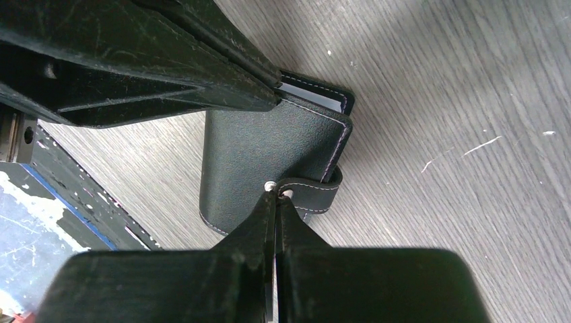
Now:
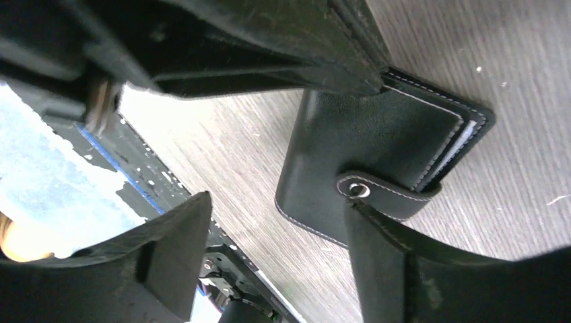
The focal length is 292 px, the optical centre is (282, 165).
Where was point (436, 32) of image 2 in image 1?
[288, 25]
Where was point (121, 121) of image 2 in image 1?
[53, 143]
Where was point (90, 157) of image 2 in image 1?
[27, 186]
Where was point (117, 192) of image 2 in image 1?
[58, 222]
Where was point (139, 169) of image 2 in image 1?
[76, 194]
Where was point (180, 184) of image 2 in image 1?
[117, 204]
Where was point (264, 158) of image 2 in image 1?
[184, 163]
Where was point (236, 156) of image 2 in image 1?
[159, 165]
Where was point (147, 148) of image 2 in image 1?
[81, 169]
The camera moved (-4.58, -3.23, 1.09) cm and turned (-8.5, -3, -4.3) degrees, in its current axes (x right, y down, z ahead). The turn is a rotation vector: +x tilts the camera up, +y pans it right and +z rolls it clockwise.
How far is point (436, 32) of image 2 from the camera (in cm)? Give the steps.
Match in image 1: (288, 25)
Lens distortion: small
With the camera's turn undone = (288, 25) rotated by (8.5, 3, 4.3) degrees = (318, -32)
Shift in x = 318 - 436 = -118 px
Pixels from centre = 318 - 282 = 36 px
Depth = (focal length · move right - pixels from centre · move ahead) / shift = (292 · (-4.58) - 36 · 1.09) / (-118) = (-1337.36 - 39.24) / (-118) = -1376.6 / (-118) = 11.7 cm
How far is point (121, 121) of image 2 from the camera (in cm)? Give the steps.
Match in image 1: (53, 143)
Lens distortion: small
With the camera's turn undone = (53, 143) rotated by (8.5, 3, 4.3) degrees = (75, 84)
Shift in x = 75 - 121 = -46 px
Pixels from centre = 75 - 282 = -207 px
Depth = (focal length · move right - pixels from centre · move ahead) / shift = (292 · (-4.58) - (-207) · 1.09) / (-46) = (-1337.36 - (-225.63)) / (-46) = -1111.73 / (-46) = 24.2 cm
